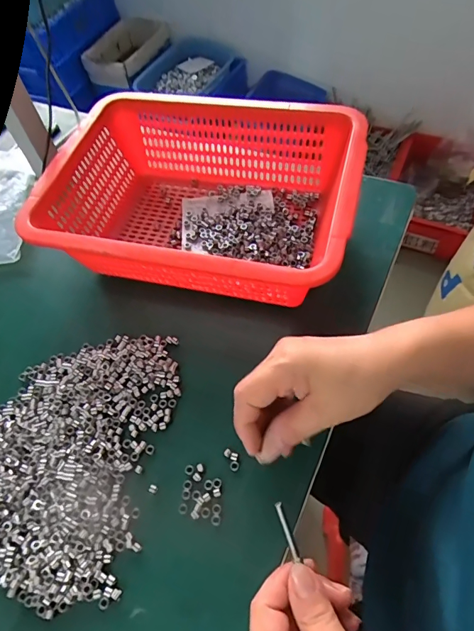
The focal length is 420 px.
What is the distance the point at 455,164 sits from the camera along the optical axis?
156.7 centimetres

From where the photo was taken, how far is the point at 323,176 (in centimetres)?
48.7

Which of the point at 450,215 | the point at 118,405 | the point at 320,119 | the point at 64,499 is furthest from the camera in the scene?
the point at 450,215

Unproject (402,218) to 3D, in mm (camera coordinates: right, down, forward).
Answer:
(191, -112, 486)

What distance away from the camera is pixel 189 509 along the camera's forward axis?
33.8 cm

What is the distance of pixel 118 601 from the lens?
1.030ft

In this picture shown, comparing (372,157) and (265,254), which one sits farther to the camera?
(372,157)

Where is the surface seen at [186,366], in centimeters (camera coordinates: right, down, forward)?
(-4.8, 4.9, 40.8)

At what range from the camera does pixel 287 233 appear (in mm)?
468

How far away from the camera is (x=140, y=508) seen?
0.343 metres

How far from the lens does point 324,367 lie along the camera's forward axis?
11.36 inches

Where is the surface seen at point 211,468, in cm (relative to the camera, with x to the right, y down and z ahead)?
(-2.2, 12.9, 35.3)

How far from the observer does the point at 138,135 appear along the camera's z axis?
20.60 inches

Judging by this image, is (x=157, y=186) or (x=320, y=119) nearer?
(x=320, y=119)

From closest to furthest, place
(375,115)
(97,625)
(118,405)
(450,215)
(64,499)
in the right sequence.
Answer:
(97,625) < (64,499) < (118,405) < (450,215) < (375,115)

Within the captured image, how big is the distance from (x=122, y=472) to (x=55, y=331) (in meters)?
0.173

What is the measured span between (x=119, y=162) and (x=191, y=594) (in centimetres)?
46.4

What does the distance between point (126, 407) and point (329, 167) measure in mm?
338

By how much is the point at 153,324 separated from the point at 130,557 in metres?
0.208

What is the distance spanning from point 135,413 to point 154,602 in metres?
0.146

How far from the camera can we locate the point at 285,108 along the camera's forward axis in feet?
1.492

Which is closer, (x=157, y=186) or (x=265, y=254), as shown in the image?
(x=265, y=254)

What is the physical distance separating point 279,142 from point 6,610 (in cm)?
50.0
